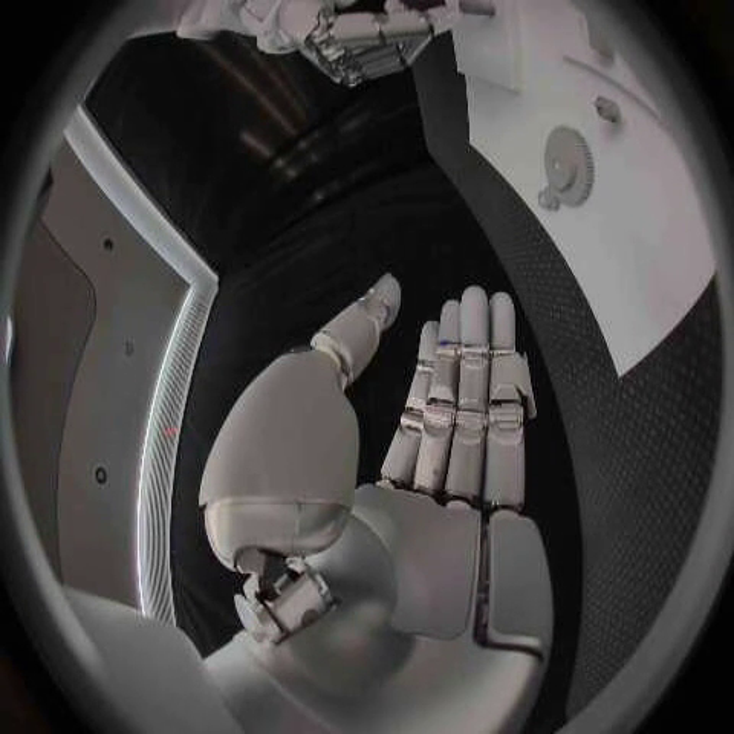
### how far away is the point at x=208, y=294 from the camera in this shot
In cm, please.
About 138.3 centimeters

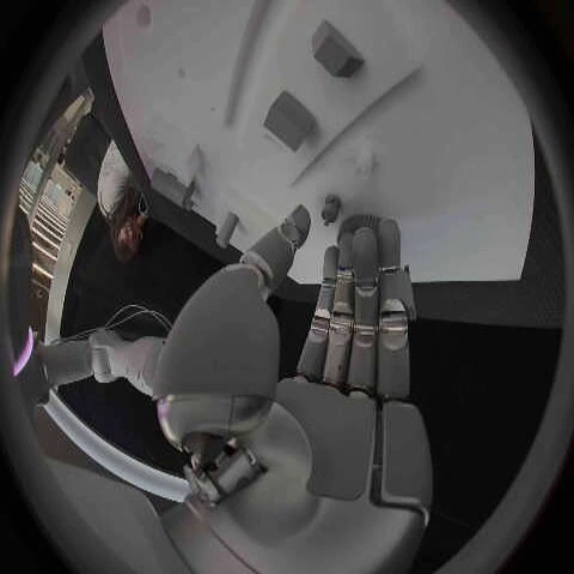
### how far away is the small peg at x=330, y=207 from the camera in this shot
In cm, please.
About 12.3 centimeters

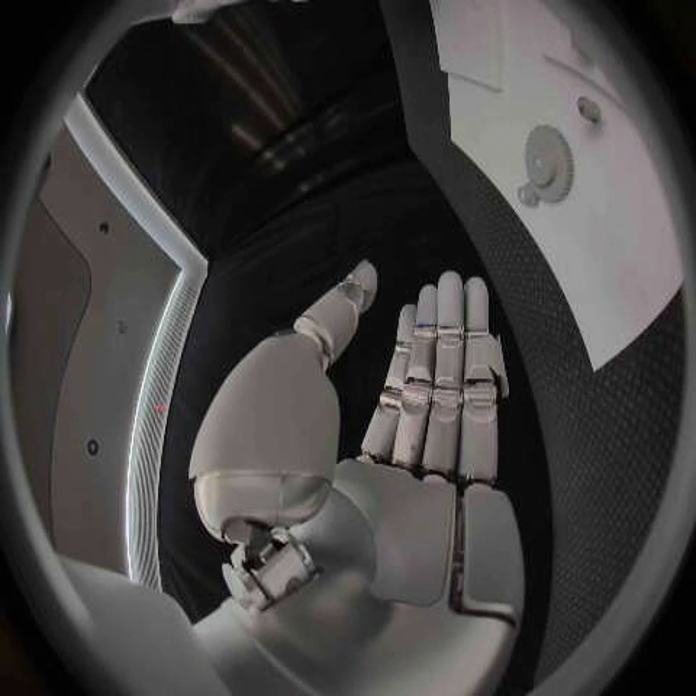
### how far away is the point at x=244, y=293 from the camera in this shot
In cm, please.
About 97.6 centimeters

